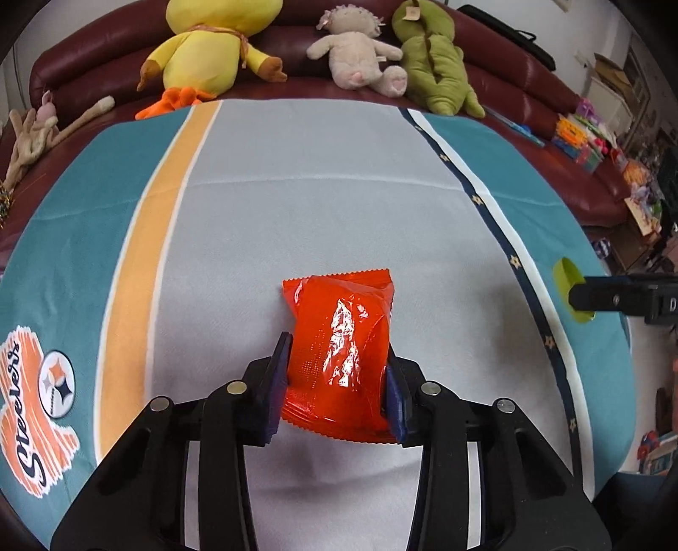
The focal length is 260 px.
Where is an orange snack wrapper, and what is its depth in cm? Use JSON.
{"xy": [342, 313], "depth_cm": 11.0}
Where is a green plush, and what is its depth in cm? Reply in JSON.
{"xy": [439, 87], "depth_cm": 56.8}
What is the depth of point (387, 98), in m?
0.553
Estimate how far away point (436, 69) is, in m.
0.551
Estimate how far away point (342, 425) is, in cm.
9.2
